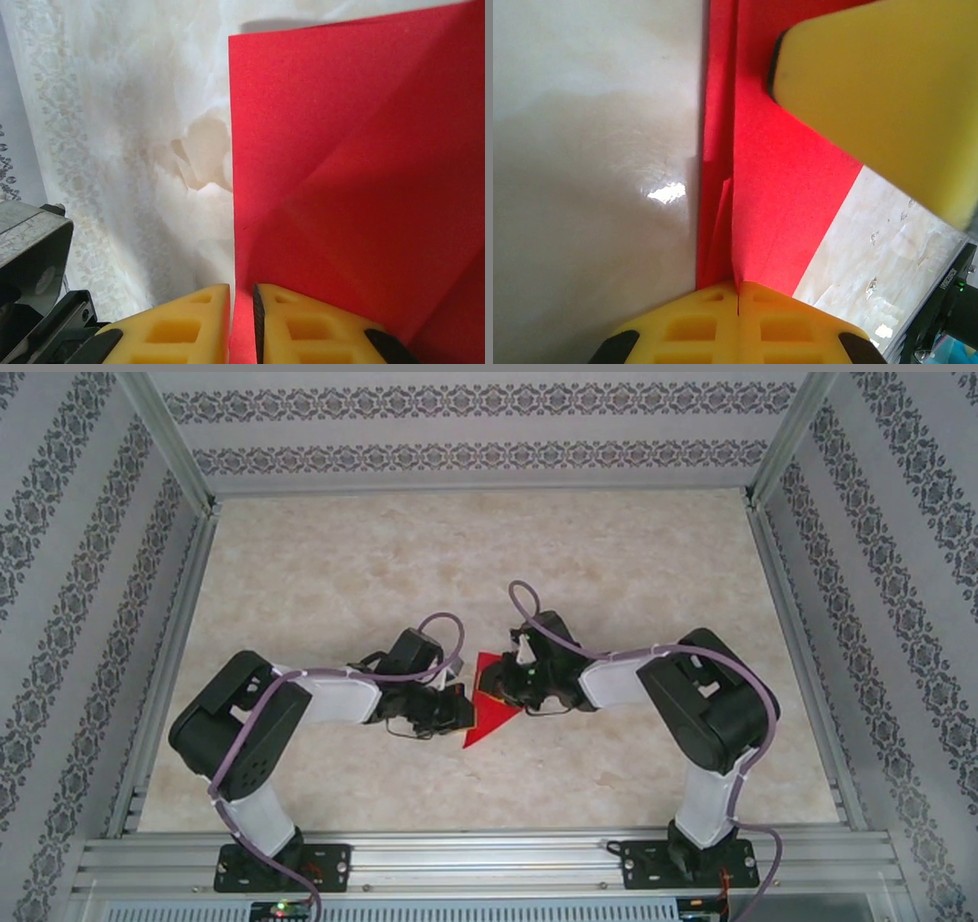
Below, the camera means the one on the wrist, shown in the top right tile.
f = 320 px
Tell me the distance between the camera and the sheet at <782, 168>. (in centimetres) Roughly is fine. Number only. 9
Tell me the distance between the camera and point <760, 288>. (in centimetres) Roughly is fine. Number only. 8
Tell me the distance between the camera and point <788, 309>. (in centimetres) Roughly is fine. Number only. 7
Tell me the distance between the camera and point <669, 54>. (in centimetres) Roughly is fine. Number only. 6
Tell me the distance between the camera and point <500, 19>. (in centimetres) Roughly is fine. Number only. 4
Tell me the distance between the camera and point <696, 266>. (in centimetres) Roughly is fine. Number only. 8
